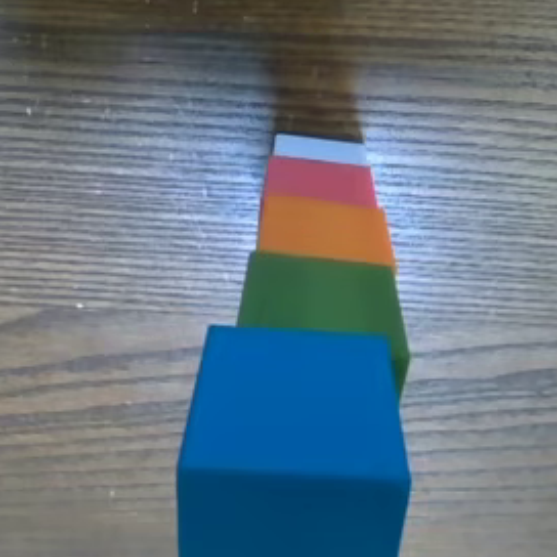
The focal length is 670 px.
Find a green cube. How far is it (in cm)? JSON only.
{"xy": [304, 293], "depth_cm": 12.3}
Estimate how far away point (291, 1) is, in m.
0.177
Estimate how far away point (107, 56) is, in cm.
18.4
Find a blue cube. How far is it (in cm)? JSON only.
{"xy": [293, 467], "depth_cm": 8.5}
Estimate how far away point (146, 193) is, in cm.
20.1
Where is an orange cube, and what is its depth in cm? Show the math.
Position in the image: (312, 228)
Endpoints: (261, 222), (387, 237)
Apparent size = √((387 - 261)² + (237 - 222)²) = 127 px
True size ≈ 2.7 cm
Depth = focal length × true size / apparent size = 670 × 2.7 / 127 = 14.2 cm
